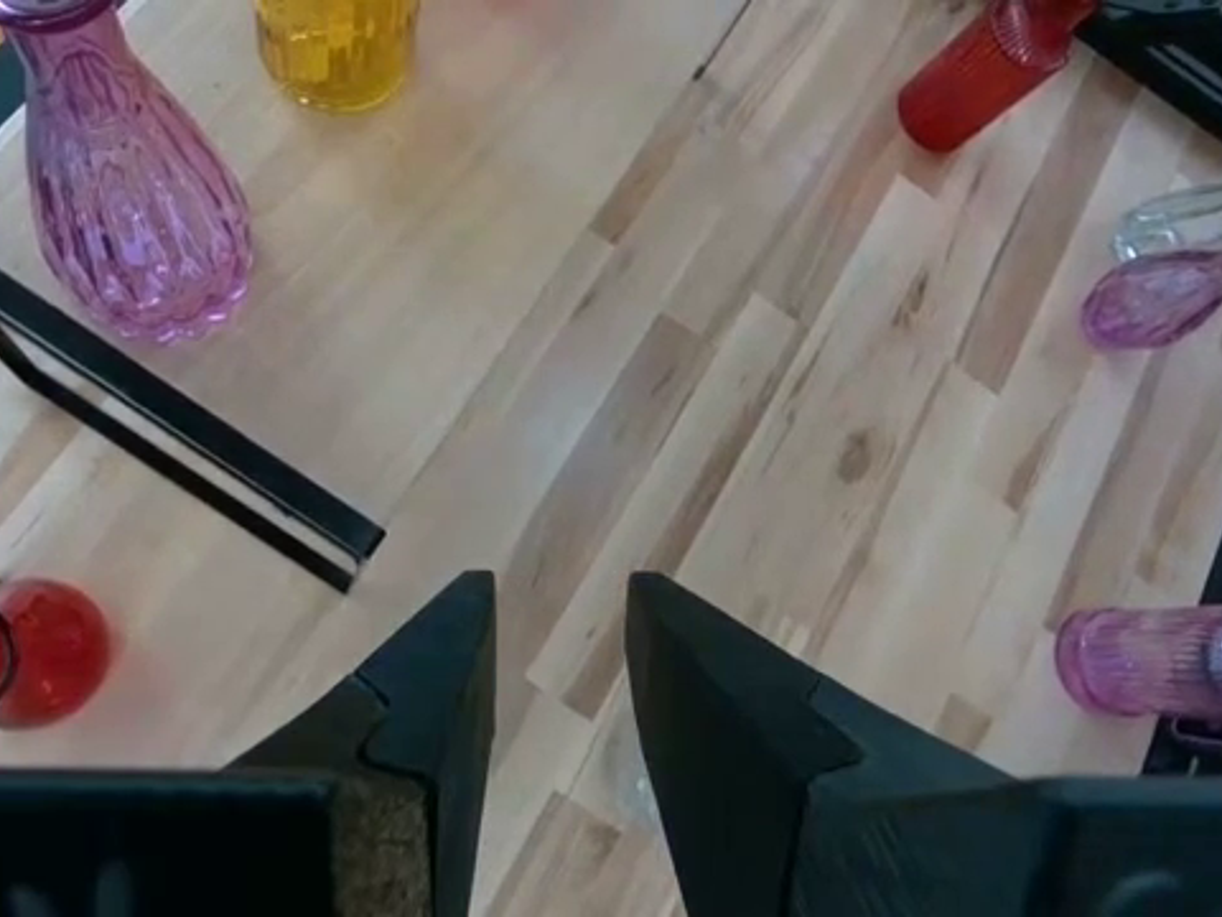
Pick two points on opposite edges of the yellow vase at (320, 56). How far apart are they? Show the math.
Actual size ≈ 5.7 cm
Endpoints: (263, 56), (411, 56)
Size in the image = 411 - 263 = 148 px
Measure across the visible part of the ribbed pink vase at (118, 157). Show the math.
Actual size ≈ 5.0 cm
Endpoints: (32, 184), (200, 132)
Size in the image = √((200 - 32)² + (184 - 132)²) = 176 px
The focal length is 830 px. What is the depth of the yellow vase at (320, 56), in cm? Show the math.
Distance from the camera = focal length · actual size / size in the image = 830 · 5.7 / 148 = 32.0 cm
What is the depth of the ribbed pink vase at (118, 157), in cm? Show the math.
Distance from the camera = focal length · actual size / size in the image = 830 · 5.0 / 176 = 23.6 cm
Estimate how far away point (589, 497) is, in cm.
47.3
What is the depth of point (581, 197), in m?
0.345
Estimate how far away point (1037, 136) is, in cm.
59.6
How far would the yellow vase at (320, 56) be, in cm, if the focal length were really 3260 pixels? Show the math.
Distance from the camera = focal length · actual size / size in the image = 3260 · 5.7 / 148 = 125.6 cm
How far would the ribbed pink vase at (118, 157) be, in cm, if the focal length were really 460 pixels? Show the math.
Distance from the camera = focal length · actual size / size in the image = 460 · 5.0 / 176 = 13.1 cm
